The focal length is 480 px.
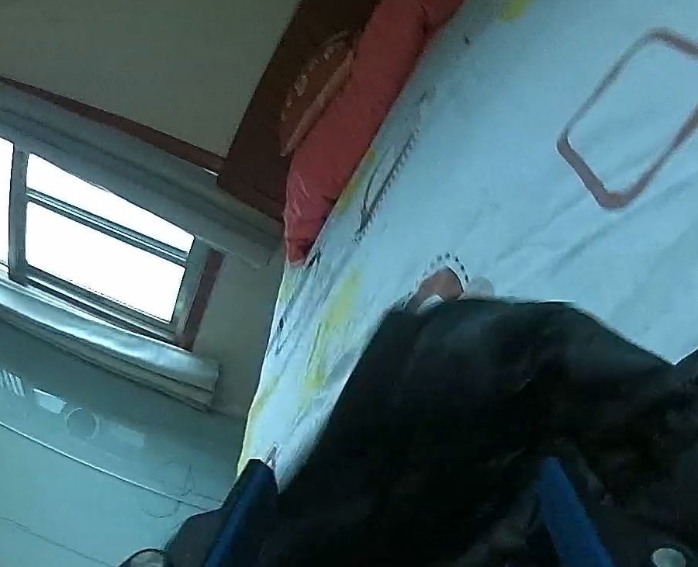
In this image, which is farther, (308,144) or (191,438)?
(191,438)

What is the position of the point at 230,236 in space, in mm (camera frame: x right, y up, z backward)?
(-455, 184, -1802)

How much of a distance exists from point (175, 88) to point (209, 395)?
1504mm

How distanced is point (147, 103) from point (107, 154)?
0.824 ft

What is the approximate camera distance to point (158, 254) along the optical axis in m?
2.225

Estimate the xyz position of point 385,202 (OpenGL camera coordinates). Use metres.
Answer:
(0.052, 0.121, -0.703)

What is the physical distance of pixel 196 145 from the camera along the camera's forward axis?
1.782 meters

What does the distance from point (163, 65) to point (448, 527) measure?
1.862 meters

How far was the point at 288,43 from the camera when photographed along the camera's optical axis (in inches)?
57.68

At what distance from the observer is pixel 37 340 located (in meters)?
2.382

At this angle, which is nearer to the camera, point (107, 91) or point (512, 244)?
point (512, 244)

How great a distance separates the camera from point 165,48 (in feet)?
5.066

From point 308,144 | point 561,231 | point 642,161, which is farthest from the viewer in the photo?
point 308,144

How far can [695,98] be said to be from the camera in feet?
0.594

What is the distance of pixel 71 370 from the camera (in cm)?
236.0

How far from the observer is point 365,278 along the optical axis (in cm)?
62.0

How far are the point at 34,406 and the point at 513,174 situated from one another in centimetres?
261.5

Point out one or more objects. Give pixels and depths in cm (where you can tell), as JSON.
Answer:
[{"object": "pale wardrobe doors", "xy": [14, 492], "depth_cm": 171.2}, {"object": "jacket", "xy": [557, 445]}, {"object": "window", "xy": [68, 228]}]
